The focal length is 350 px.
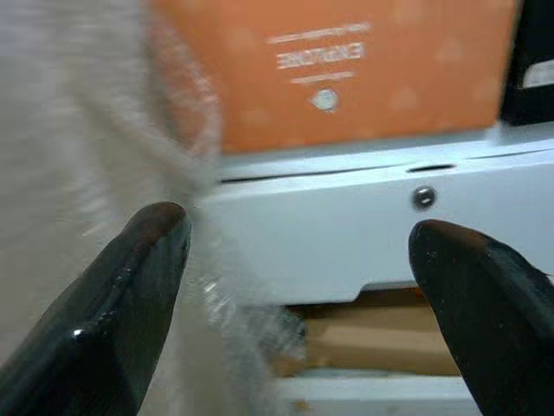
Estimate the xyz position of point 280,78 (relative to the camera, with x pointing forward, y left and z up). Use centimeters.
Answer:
(27.1, -0.1, 10.0)

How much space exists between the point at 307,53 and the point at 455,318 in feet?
0.75

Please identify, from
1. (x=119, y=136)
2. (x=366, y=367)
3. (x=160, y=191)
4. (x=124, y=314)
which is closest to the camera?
(x=124, y=314)

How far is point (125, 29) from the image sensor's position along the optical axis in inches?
7.97

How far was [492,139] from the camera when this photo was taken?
11.28 inches

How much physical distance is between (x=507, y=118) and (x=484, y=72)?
0.05 meters

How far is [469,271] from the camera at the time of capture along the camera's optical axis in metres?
0.07

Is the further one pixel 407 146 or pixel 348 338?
pixel 348 338

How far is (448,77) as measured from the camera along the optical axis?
0.26 m

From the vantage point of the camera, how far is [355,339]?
0.45 meters

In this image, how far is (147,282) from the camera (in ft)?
0.23

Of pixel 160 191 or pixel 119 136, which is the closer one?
pixel 119 136

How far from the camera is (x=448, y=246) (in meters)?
0.08

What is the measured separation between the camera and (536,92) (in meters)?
0.26

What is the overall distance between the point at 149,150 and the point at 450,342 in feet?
0.65

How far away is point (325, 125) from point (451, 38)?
108 millimetres

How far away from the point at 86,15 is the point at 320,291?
0.29 meters

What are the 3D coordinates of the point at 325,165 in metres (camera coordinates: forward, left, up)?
(0.306, -0.040, 0.037)

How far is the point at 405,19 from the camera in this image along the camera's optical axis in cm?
24.3

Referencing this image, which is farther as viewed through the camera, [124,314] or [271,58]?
[271,58]

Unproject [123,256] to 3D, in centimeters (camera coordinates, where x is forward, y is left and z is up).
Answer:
(6.7, 3.0, -0.9)

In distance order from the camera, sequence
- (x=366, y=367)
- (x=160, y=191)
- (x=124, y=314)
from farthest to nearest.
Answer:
1. (x=366, y=367)
2. (x=160, y=191)
3. (x=124, y=314)

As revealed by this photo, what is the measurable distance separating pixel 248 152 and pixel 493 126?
20.3 centimetres
